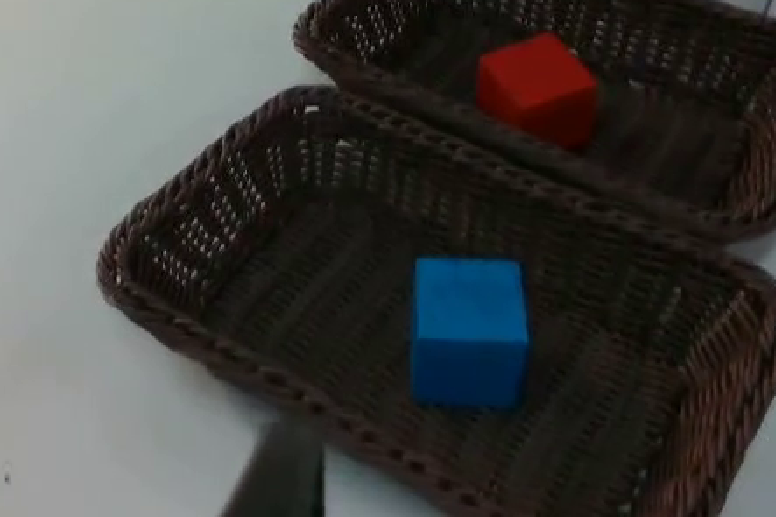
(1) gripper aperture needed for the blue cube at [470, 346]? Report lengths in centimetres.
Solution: 5.0 cm.
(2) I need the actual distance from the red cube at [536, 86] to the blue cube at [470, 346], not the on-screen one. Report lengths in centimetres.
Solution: 18.6 cm.
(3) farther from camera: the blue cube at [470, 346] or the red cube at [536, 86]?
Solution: The red cube.
